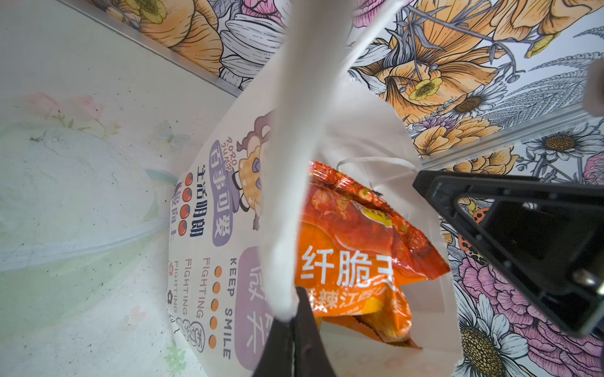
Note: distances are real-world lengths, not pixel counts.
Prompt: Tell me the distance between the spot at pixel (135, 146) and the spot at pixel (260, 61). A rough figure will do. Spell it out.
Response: ten inches

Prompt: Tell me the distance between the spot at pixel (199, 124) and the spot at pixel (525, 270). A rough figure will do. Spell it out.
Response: fifteen inches

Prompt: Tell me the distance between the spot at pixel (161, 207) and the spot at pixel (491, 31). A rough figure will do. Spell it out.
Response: twenty-three inches

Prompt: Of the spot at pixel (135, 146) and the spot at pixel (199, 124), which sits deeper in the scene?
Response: the spot at pixel (199, 124)

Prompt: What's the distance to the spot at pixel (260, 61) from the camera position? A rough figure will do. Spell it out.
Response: sixteen inches

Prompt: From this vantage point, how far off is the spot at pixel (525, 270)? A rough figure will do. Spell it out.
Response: four inches

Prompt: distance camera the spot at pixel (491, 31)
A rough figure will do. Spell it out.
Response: fourteen inches

